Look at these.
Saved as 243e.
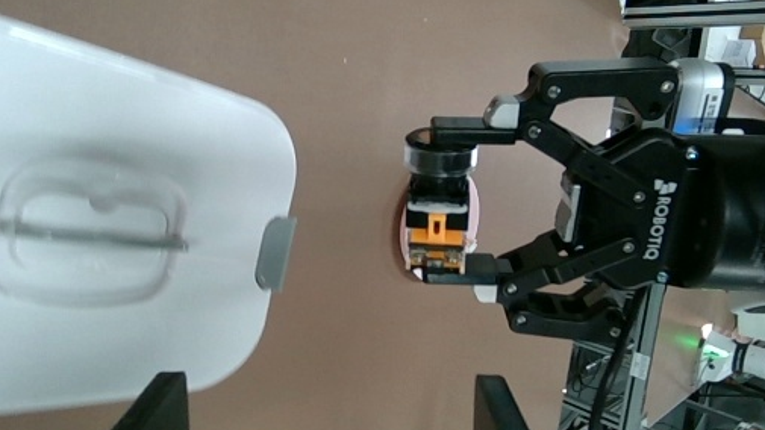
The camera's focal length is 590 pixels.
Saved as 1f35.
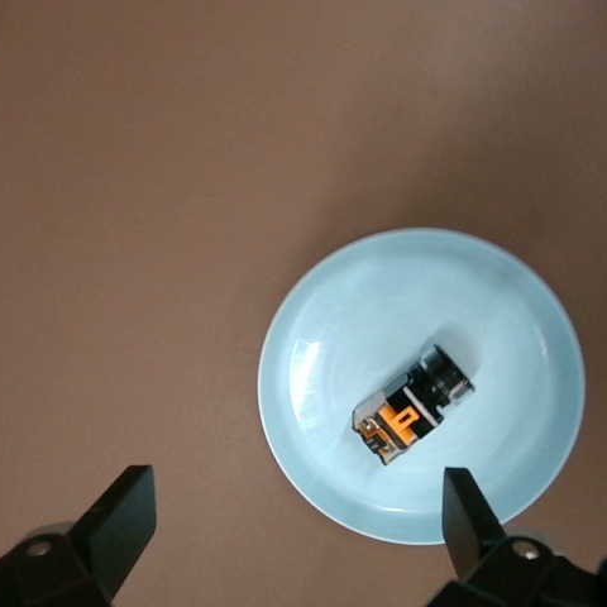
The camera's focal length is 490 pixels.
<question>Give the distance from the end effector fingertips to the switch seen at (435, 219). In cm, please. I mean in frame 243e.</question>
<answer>The fingertips are 13.0 centimeters from the switch seen at (435, 219).</answer>
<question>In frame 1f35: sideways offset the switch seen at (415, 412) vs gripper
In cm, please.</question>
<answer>It comes to 5.6 centimeters to the right.</answer>
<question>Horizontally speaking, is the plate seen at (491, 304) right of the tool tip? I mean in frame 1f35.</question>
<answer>Yes</answer>
